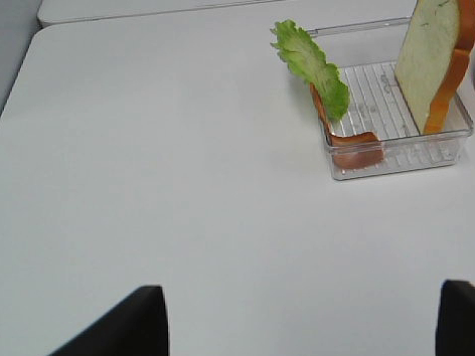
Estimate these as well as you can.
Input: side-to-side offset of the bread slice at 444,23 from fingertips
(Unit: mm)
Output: right by 132
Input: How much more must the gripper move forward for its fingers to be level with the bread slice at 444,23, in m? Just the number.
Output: 0.359
